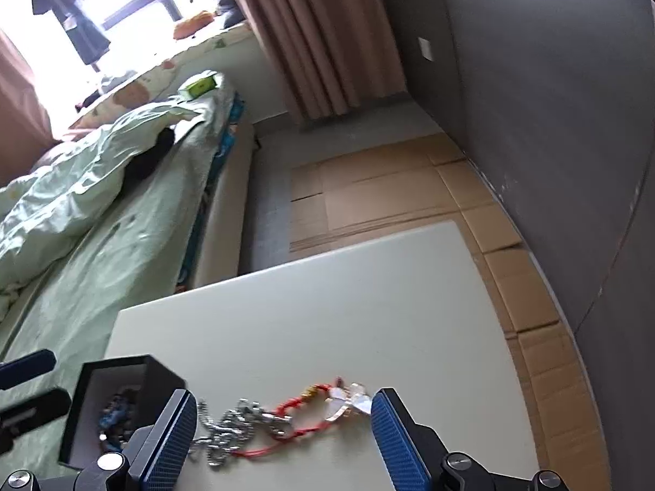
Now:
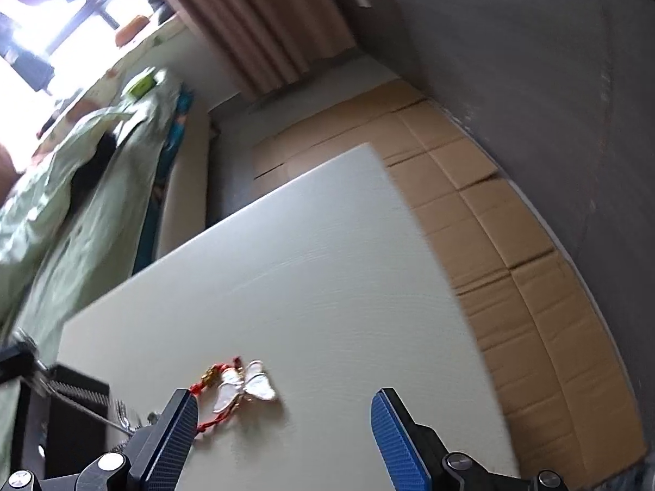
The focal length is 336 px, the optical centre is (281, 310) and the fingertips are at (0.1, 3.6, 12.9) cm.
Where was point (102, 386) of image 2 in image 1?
[179, 380]
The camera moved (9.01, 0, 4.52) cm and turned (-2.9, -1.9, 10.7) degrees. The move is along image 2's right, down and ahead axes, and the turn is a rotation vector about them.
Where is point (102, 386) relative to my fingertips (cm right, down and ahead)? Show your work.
Same point in image 1: (179, 380)
Lens distortion: too large to triangulate
Estimated depth ≈ 27.4 cm
Right of the camera ≈ -16.5 cm
Down from the camera ≈ 7.0 cm
From the fingertips = (right, down, depth) - fingertips = (-16.5, 7.0, 27.4) - (0.1, 3.6, 12.9) = (-16.6, 3.4, 14.5) cm
Between the fingers? no
